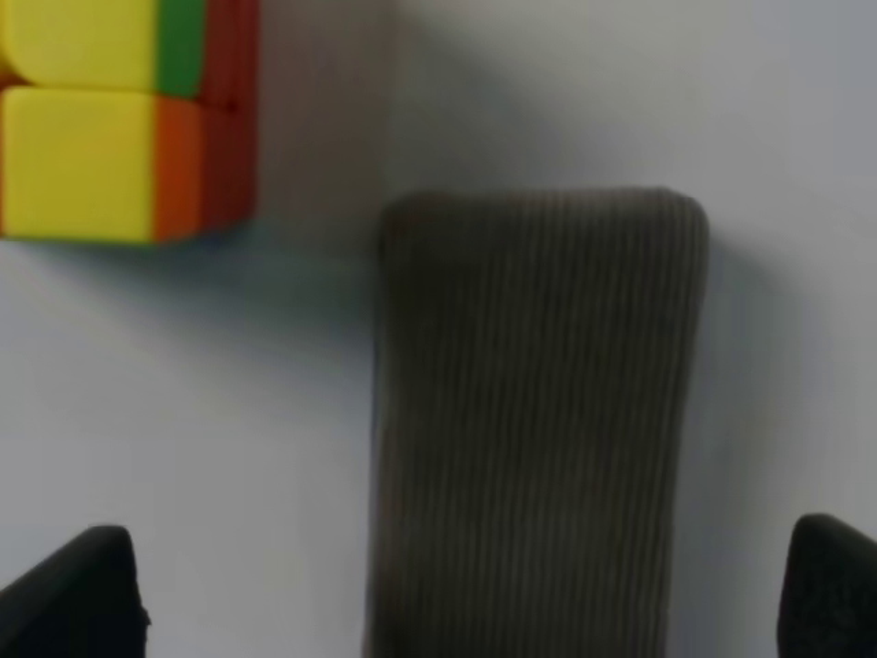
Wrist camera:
Work out how much the end effector should move sideways and vertically to point at the cube at column 125, row 115. Answer in mm. Leave out the unit. Count right and up as positive.
(-43, 57)
From the wrist camera, does the eraser at column 535, row 413 show up left or right of the gripper?
right
Find the distance between the eraser at column 535, row 413 and the camera. Answer in mm. Leave out the unit.
161
Along the approach axis only, how far from the fingertips to the cube at column 125, row 115? Answer in mm. Leave out the unit.
15
